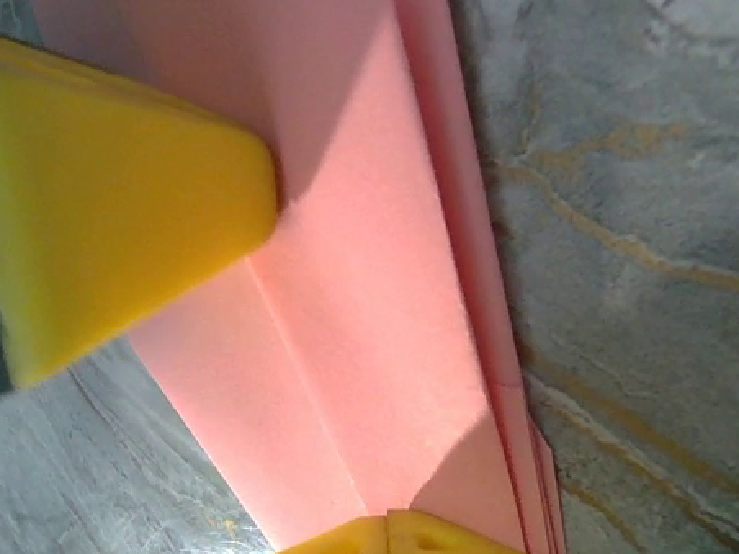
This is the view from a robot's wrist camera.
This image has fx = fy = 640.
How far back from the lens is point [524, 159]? Depth: 6.6 cm.
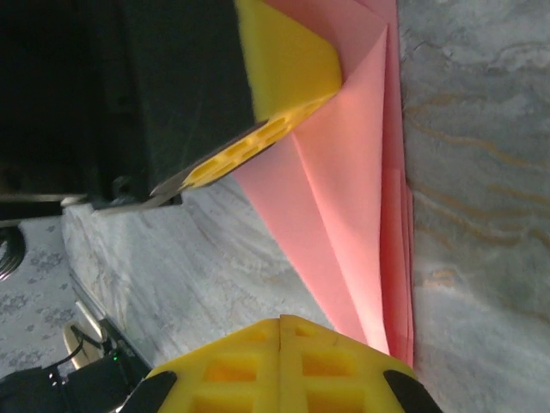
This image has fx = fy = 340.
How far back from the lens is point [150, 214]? Depth: 27.0 cm.
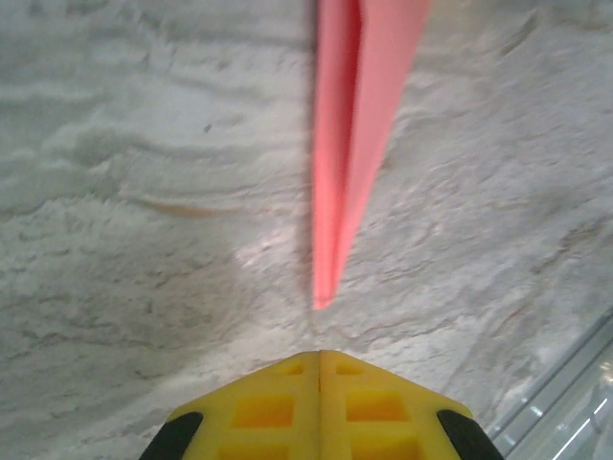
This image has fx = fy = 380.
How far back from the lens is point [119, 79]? Depth: 7.5 cm.
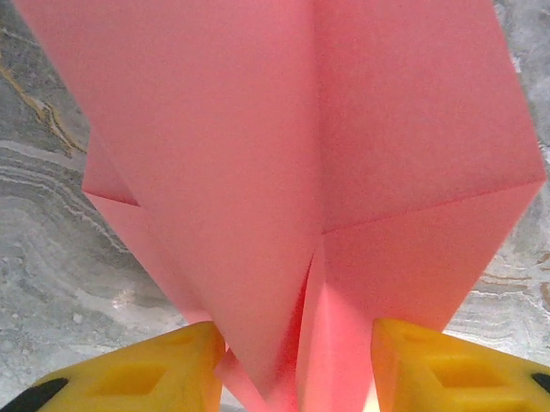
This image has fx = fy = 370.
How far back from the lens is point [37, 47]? Depth: 8.4 cm.
